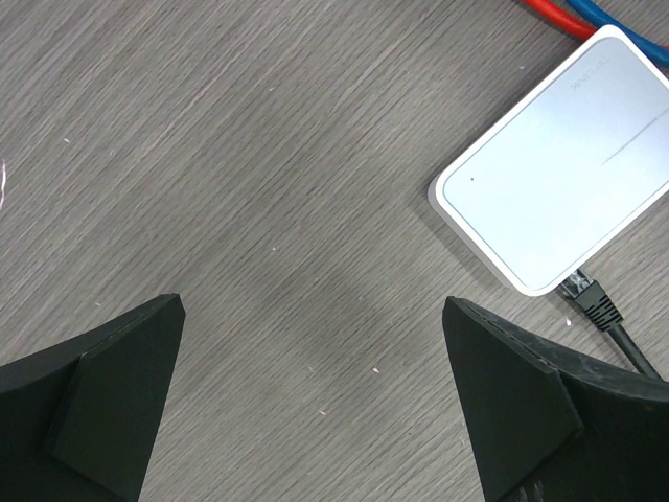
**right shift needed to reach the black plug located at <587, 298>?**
yes

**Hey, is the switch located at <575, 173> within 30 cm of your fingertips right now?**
yes

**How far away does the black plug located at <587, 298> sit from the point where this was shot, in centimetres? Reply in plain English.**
Its depth is about 19.8 cm.

